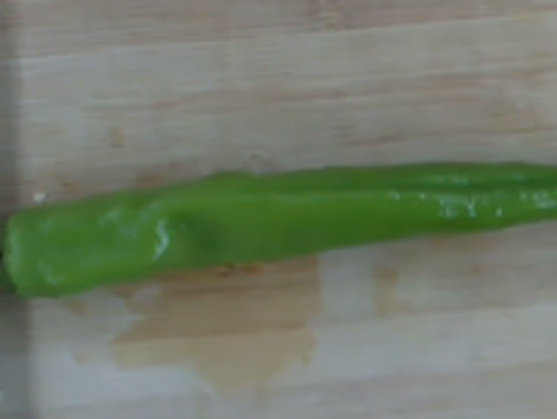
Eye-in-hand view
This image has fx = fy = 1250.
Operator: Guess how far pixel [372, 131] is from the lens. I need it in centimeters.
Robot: 43.3 centimeters
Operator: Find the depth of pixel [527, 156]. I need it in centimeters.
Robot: 43.6 centimeters
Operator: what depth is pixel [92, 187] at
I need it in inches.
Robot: 16.9 inches
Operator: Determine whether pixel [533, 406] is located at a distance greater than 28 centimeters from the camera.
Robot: yes
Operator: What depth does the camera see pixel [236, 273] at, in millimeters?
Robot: 431 millimeters
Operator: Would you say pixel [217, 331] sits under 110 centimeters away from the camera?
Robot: yes
